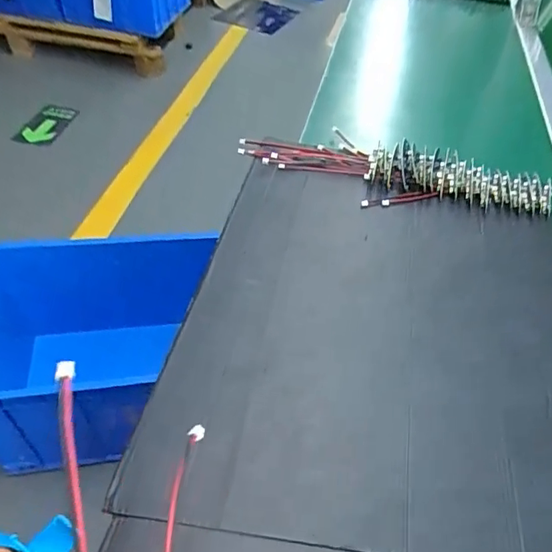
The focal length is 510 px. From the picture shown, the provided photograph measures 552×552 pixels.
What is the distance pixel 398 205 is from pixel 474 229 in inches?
3.53

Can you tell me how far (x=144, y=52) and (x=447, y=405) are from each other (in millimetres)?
2305

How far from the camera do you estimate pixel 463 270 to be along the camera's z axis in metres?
0.49

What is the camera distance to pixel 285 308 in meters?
0.46

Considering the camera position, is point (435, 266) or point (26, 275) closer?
point (435, 266)

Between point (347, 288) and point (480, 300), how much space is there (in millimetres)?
129

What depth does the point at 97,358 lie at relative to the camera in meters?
1.35

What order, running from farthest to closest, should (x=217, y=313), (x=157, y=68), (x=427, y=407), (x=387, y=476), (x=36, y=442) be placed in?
1. (x=157, y=68)
2. (x=36, y=442)
3. (x=217, y=313)
4. (x=427, y=407)
5. (x=387, y=476)

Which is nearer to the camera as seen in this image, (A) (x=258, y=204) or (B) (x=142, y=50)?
(A) (x=258, y=204)

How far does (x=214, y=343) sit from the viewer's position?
0.42 metres

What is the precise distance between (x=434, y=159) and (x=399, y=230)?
0.359 ft

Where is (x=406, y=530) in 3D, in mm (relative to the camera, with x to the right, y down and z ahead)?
(86, 168, 310)

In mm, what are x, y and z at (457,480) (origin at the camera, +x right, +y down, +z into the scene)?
(132, 149, 343)

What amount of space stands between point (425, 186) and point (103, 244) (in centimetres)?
87.8

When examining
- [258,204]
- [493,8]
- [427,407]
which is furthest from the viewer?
[493,8]

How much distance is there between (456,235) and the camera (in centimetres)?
54.2

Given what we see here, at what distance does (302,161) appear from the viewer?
0.63 meters

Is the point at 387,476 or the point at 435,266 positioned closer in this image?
the point at 387,476

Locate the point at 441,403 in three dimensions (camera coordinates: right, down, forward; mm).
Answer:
(134, 103, 392)

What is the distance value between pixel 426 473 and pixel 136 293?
1056mm

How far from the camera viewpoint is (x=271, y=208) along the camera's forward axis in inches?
22.45

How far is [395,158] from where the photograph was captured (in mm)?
596

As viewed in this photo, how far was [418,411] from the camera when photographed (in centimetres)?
38.3
